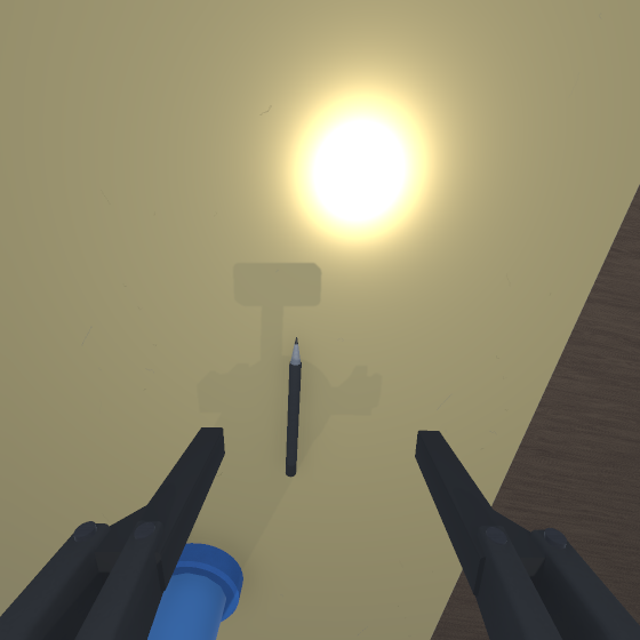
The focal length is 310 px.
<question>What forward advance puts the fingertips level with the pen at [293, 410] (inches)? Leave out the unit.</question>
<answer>4.4</answer>
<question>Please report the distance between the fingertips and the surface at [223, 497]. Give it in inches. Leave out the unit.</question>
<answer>8.5</answer>
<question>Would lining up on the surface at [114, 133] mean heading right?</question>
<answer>No.</answer>
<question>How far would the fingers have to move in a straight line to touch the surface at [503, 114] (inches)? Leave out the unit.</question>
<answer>8.9</answer>
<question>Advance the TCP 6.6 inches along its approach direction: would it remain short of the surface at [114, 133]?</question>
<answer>No.</answer>
